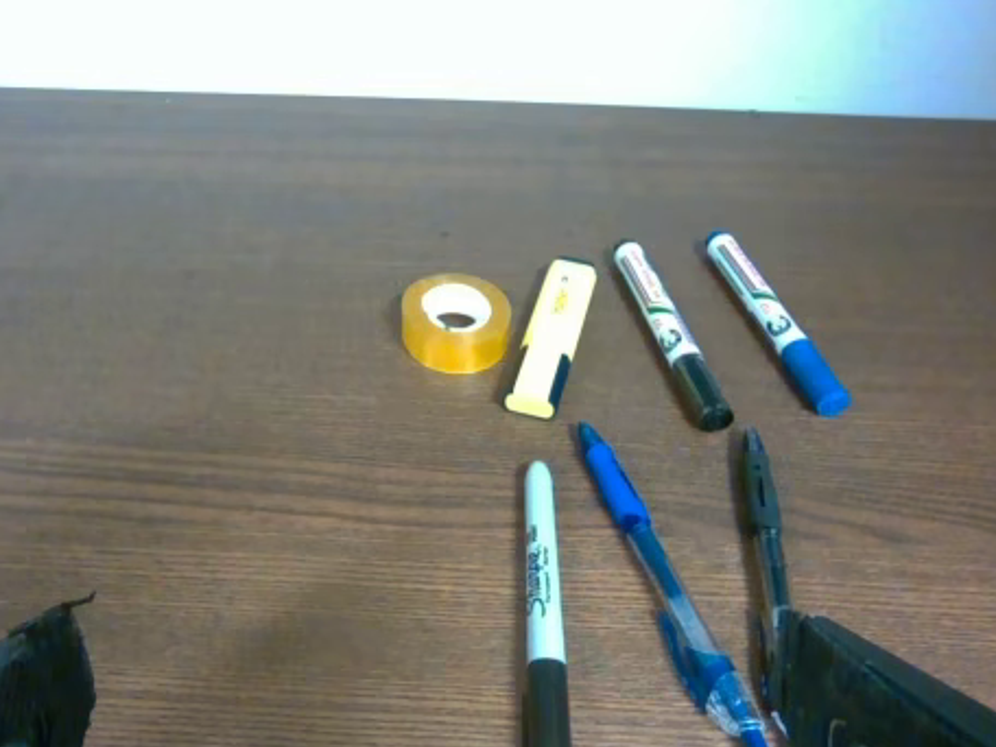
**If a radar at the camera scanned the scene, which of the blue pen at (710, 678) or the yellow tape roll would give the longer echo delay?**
The yellow tape roll

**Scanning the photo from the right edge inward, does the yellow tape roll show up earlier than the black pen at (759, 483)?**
No

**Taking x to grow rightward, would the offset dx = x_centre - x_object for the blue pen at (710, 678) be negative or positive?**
Negative

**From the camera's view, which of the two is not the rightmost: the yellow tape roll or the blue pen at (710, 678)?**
The yellow tape roll

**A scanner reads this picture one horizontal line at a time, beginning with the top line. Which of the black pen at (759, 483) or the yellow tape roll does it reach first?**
The yellow tape roll

